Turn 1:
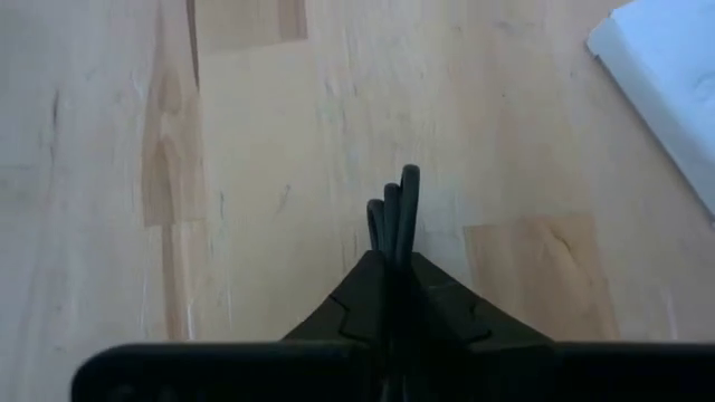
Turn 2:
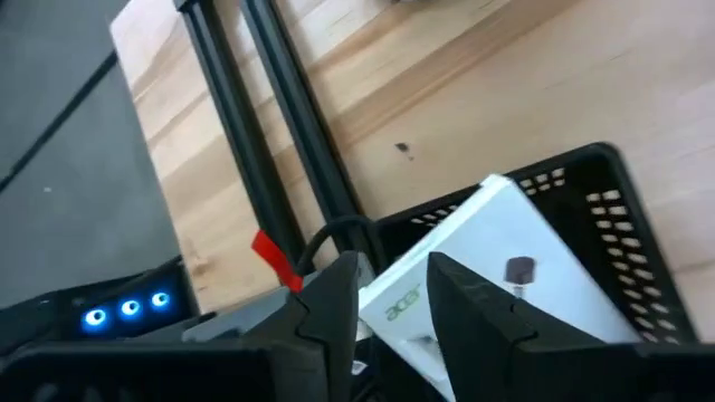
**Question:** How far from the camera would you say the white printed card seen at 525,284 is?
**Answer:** 0.183 m, roughly.

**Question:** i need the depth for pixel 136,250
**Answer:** I'd say 1.619 m.

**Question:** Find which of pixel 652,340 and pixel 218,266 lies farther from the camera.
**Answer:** Pixel 218,266, by depth.

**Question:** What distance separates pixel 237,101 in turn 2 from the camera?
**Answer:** It's 0.308 m away.

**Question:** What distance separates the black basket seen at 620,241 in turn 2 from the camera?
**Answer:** It's about 0.187 m away.

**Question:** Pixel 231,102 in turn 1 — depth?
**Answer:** Roughly 0.139 m.

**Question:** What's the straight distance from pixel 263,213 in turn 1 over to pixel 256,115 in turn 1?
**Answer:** 0.038 m

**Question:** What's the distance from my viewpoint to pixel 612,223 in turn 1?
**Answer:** It's about 0.123 m away.

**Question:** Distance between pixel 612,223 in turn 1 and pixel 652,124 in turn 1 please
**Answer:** My estimate is 0.038 m.

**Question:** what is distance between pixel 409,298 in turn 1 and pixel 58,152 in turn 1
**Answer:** Roughly 0.144 m in a straight line.

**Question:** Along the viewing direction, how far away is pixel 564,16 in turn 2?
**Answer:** About 0.215 m from the camera.

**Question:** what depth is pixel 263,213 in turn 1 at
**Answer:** Around 0.131 m.

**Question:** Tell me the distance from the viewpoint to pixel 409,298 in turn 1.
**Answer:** Pixel 409,298 in turn 1 sits about 0.087 m away.

